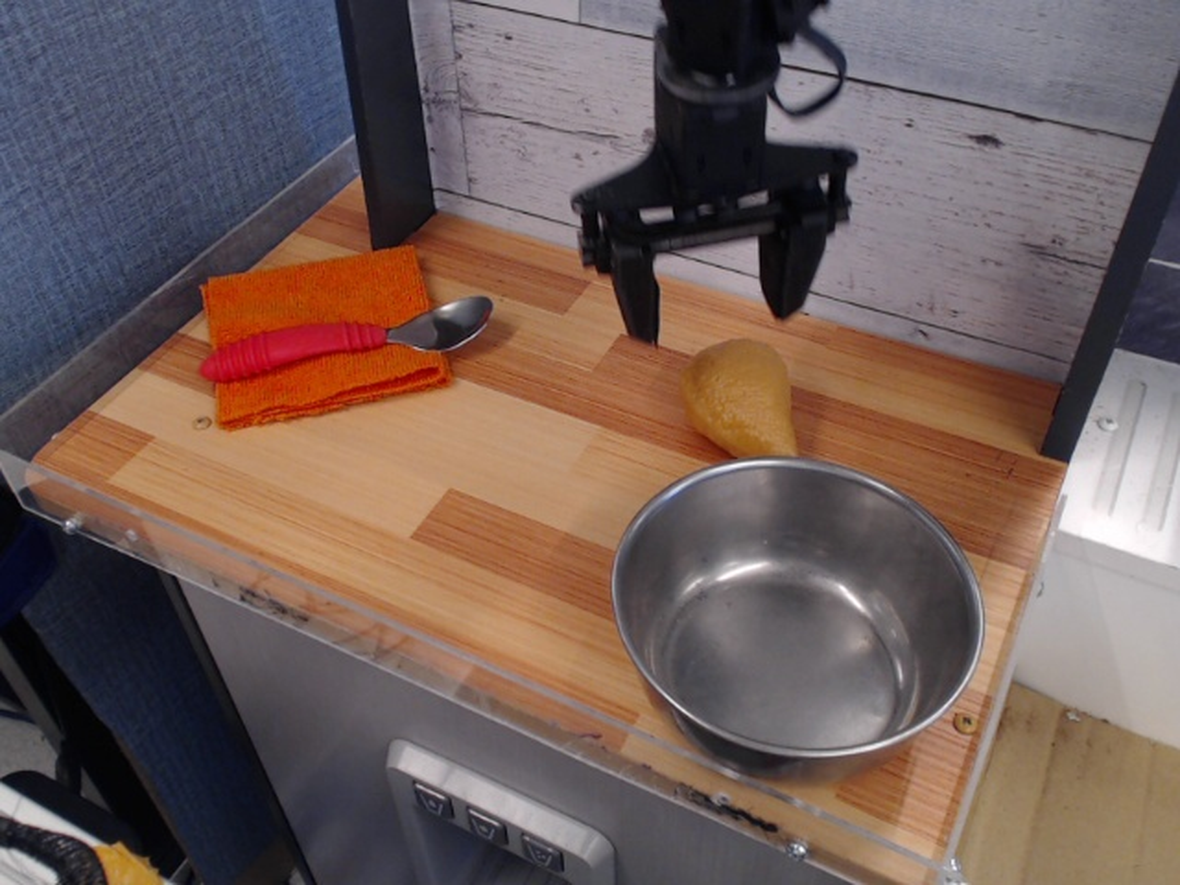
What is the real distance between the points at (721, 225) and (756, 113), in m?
0.050
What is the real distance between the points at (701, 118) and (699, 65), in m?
0.017
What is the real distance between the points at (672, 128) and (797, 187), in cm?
5.4
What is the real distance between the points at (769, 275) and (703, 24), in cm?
12.4
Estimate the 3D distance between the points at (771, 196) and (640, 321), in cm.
6.8
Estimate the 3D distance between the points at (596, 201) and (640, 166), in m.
0.025
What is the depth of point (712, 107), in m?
0.364
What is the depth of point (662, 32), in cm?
38.2
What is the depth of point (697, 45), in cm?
35.2
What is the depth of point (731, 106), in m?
0.355
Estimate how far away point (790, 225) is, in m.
0.409
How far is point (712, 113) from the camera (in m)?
0.366
